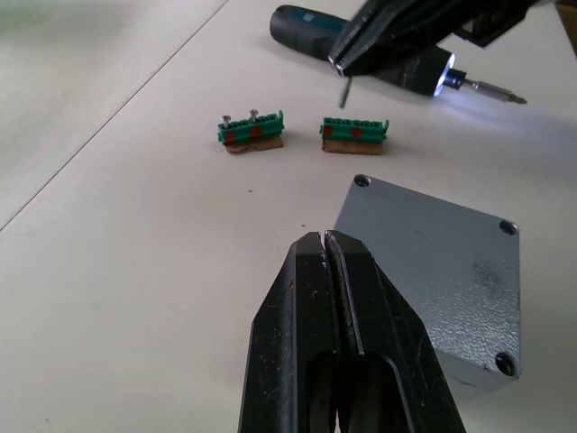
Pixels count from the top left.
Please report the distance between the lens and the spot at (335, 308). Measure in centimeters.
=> 6.7
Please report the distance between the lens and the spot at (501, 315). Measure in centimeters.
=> 13.3
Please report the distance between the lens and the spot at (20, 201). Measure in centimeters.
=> 22.9
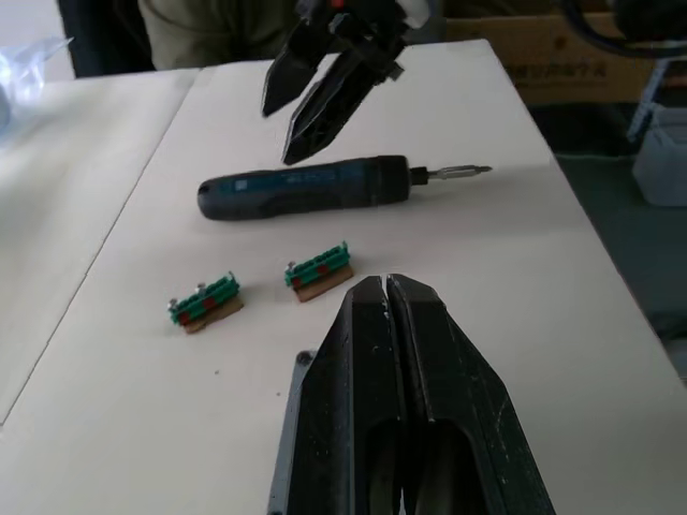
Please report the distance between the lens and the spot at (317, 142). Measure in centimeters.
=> 28.9
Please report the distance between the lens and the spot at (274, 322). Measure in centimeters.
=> 28.2
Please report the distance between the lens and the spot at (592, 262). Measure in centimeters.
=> 28.7
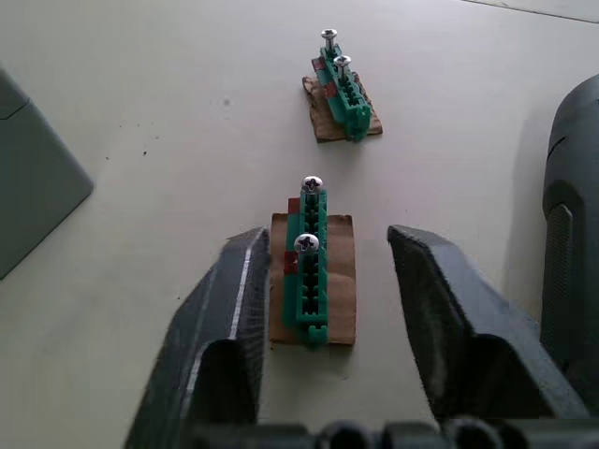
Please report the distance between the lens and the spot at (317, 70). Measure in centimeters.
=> 16.4
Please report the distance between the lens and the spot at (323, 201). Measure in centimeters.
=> 11.4
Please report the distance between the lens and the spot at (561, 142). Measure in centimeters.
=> 12.1
